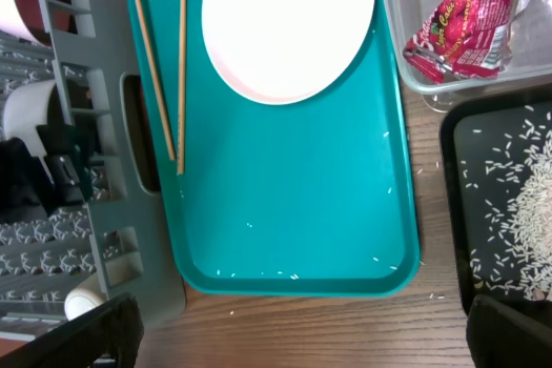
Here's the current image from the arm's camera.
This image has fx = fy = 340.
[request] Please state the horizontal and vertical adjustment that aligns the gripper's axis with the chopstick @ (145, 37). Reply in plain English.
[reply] The alignment correction needed for the chopstick @ (145, 37) in the gripper's frame is 0.192 metres left and 0.067 metres up.
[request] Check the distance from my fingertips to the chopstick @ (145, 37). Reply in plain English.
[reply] From the end effector fingertips to the chopstick @ (145, 37) it is 0.425 metres.
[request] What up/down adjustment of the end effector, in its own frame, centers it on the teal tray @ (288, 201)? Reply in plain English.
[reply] The gripper's vertical error to the teal tray @ (288, 201), expressed in its own frame, is 0.097 metres down.
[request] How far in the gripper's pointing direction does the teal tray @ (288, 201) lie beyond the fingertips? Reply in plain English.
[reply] The teal tray lies ahead of the gripper tips, along the gripper axis, by 0.262 metres.
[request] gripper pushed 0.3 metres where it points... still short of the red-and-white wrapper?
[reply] no
